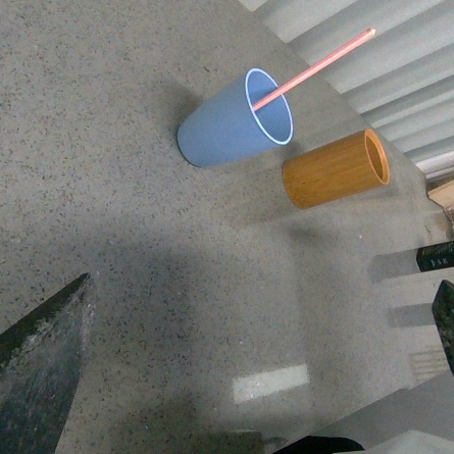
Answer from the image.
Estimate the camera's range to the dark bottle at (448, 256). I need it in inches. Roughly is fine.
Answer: approximately 37 inches
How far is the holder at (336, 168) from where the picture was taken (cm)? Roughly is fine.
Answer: approximately 54 centimetres
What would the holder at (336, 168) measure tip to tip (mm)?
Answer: approximately 149 millimetres
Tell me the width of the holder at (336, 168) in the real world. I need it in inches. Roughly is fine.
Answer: approximately 3 inches
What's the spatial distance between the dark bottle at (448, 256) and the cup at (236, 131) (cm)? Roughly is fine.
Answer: approximately 80 centimetres
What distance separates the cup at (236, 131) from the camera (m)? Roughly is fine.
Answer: approximately 0.37 metres
